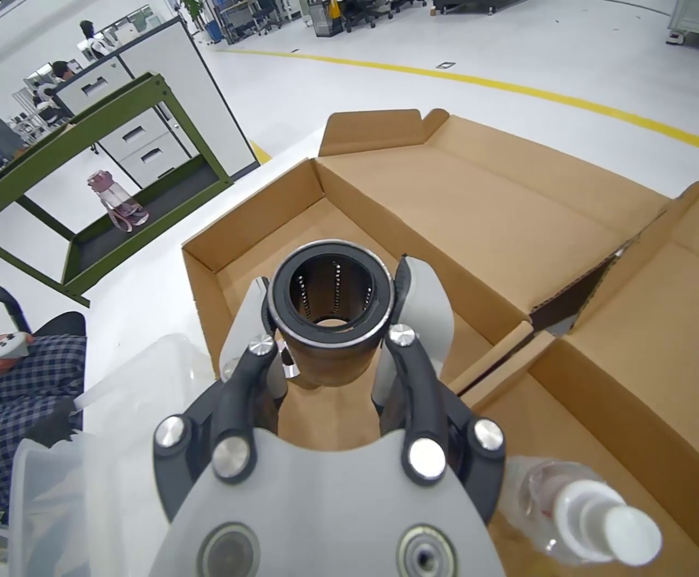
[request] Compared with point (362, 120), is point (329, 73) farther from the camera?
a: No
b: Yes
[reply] b
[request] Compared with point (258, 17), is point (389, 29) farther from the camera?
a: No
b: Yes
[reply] a
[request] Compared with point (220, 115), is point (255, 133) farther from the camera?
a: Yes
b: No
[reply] a
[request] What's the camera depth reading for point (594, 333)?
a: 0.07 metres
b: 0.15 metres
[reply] b
